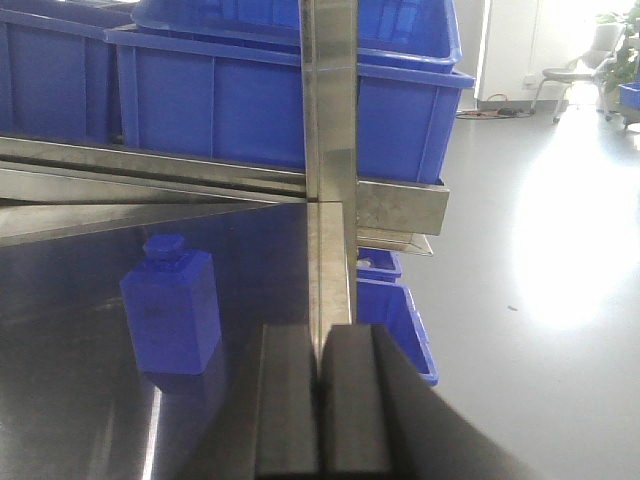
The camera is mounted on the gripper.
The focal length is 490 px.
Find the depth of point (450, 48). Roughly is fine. 636 mm.
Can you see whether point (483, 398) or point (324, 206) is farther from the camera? Point (483, 398).
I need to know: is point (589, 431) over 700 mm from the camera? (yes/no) Yes.
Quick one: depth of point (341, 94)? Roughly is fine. 557 mm.
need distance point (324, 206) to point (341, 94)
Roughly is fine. 134 mm.
